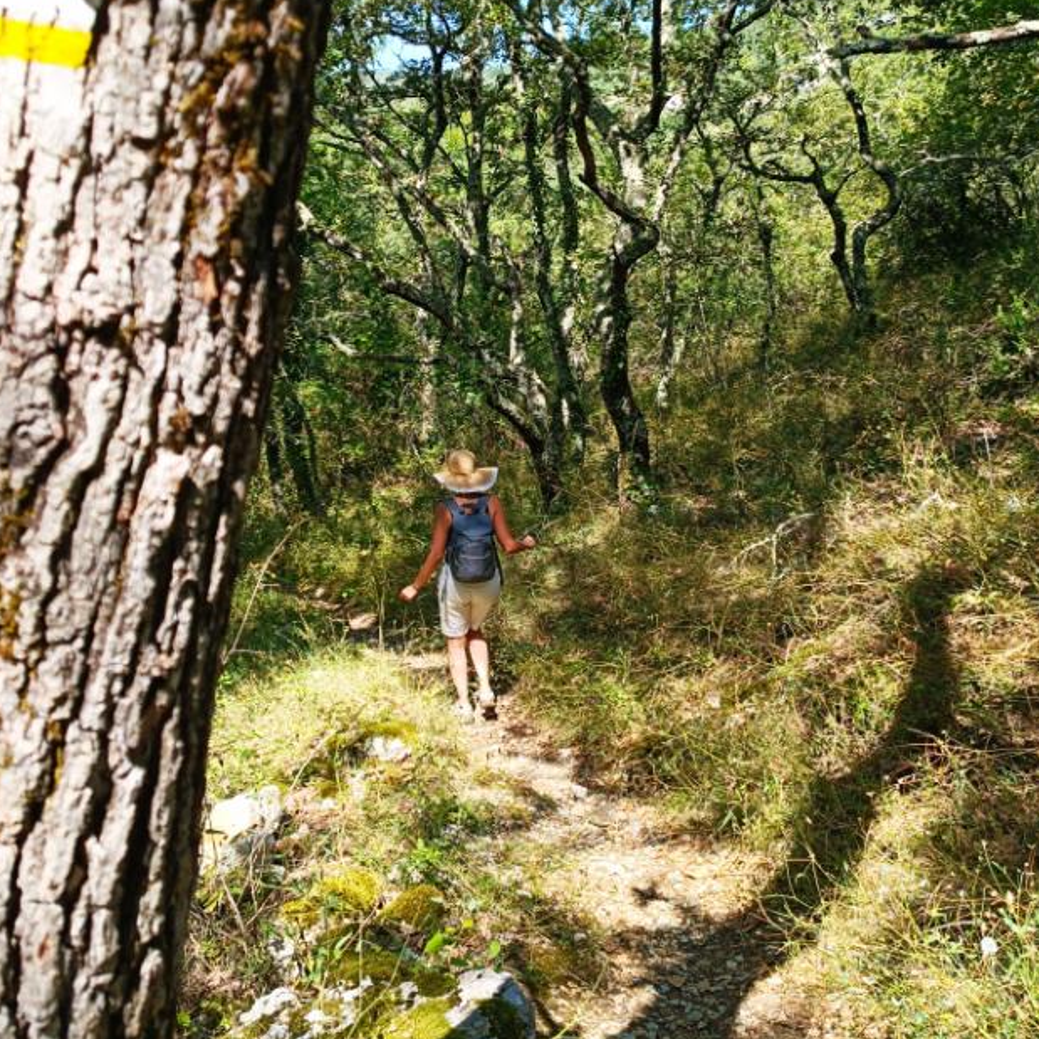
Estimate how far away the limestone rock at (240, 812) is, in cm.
422.3
